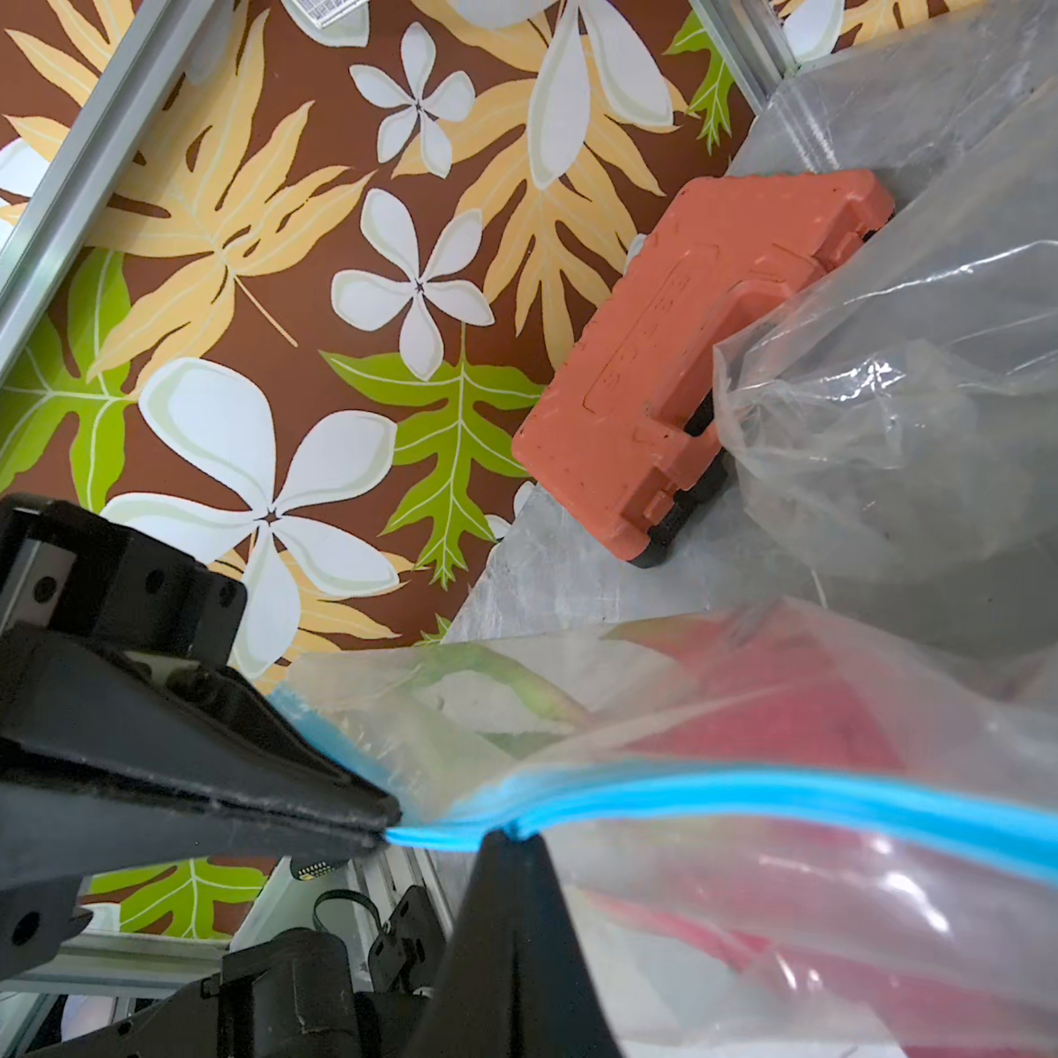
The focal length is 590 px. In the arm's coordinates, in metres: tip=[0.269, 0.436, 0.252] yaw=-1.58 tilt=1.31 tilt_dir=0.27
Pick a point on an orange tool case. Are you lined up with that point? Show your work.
Orange tool case: pixel (619, 446)
Where the gripper would land if lowered straight down: (978, 1001)
Offset right in the image: about -0.072 m
Offset up in the image: about 0.294 m
Image right, in the arm's axes = (cos(yaw), sin(yaw)) = (cos(-1.58), sin(-1.58)) = (-0.009, -1.000)
Image up, in the arm's axes = (-sin(yaw), cos(yaw)) = (1.000, -0.009)
Move = offset right * image right + offset up * image up = -0.072 * (-0.009, -1.000) + 0.294 * (1.000, -0.009) = (0.295, 0.069) m
Goal = tip + move = (0.269, 0.436) + (0.295, 0.069) = (0.564, 0.505) m
Distance to move = sqrt(0.295^2 + 0.069^2) = 0.303 m
Lined up (within 0.02 m)? 0.303 >= 0.02, so no
